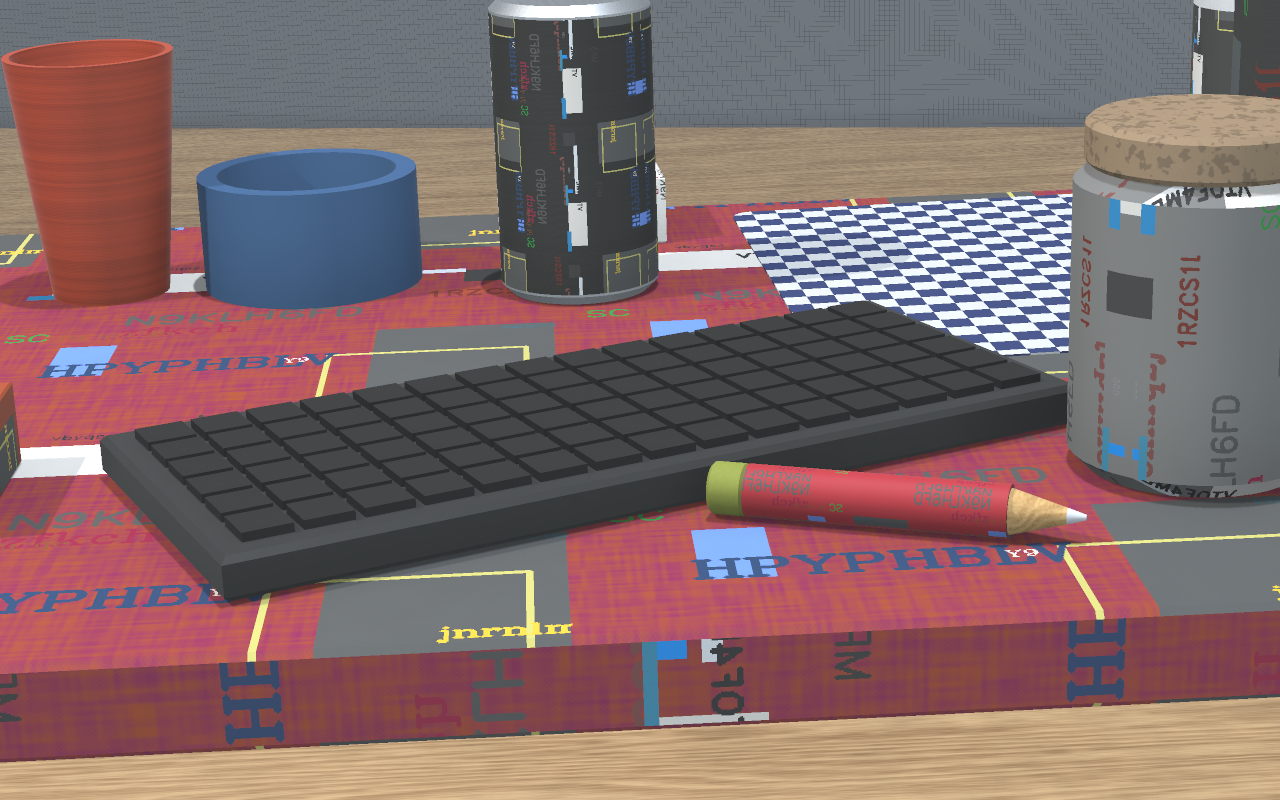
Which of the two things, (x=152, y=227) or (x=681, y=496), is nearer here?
(x=681, y=496)

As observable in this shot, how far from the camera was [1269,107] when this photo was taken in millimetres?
740

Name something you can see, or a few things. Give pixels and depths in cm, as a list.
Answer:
- cup [98,163]: 96.7 cm
- can [574,148]: 94.6 cm

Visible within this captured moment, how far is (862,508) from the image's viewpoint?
71.0 cm

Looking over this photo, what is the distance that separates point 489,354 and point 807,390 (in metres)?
0.162

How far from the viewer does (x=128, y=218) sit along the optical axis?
98.1 cm

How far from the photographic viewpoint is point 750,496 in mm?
721

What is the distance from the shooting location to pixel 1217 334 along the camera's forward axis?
711 mm

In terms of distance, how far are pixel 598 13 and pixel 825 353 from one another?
188 millimetres

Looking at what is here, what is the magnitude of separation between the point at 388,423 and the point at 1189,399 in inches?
10.14

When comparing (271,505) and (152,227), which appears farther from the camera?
(152,227)

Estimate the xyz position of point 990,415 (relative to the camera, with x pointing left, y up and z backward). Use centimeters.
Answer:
(-11.6, -0.5, -78.5)

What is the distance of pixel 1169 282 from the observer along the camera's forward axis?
710 mm

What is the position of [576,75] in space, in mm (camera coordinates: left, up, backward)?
(25, 128, -937)

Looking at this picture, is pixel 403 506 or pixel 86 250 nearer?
pixel 403 506

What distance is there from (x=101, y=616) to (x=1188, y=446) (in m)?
0.328

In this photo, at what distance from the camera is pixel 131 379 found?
89.0cm

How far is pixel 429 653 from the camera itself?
0.645 m
